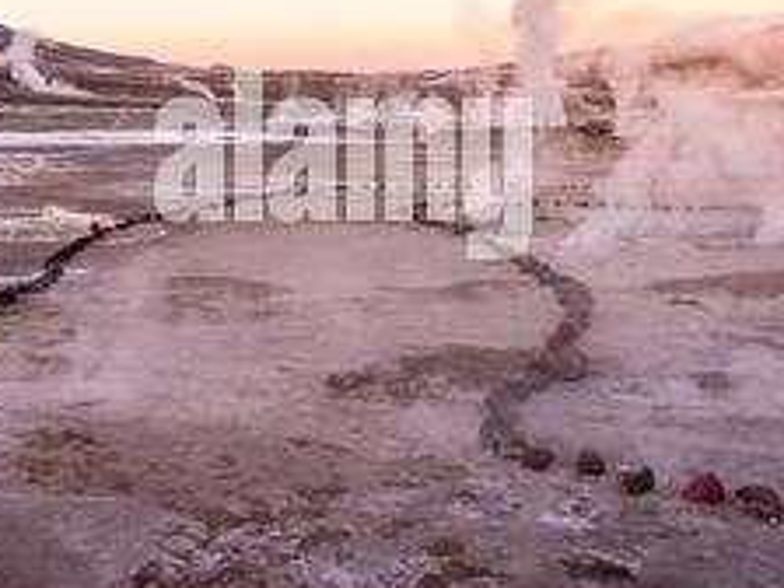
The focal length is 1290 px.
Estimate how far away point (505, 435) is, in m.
7.373
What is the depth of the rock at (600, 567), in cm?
560.7
